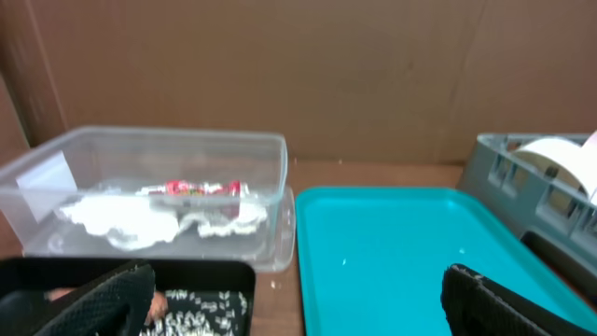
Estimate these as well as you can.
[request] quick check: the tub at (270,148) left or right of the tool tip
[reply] left
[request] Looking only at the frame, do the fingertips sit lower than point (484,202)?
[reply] yes
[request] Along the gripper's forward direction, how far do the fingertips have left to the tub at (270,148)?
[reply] roughly 35.8 centimeters
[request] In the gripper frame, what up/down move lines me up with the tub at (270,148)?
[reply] down by 10.4 centimeters
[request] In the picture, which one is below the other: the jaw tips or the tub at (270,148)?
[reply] the jaw tips
